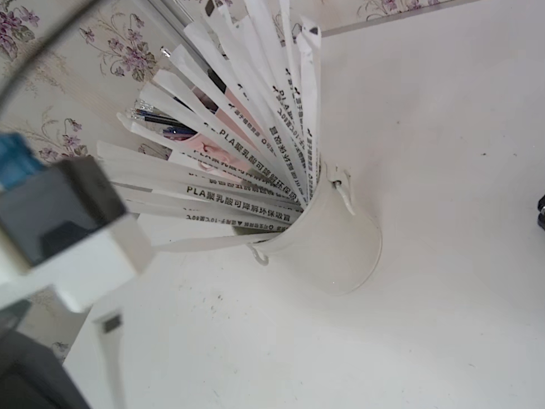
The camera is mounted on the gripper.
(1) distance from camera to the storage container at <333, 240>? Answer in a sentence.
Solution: The camera sees the storage container at <333, 240> at a depth of 29.2 cm.
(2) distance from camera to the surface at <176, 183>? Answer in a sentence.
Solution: The camera sees the surface at <176, 183> at a depth of 30.7 cm.
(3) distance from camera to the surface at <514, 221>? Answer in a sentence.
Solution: The camera sees the surface at <514, 221> at a depth of 28.8 cm.
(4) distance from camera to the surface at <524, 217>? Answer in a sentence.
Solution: The camera sees the surface at <524, 217> at a depth of 28.4 cm.
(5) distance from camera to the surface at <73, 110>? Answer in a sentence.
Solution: The camera sees the surface at <73, 110> at a depth of 70.8 cm.
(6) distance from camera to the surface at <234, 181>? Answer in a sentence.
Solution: The camera sees the surface at <234, 181> at a depth of 33.8 cm.
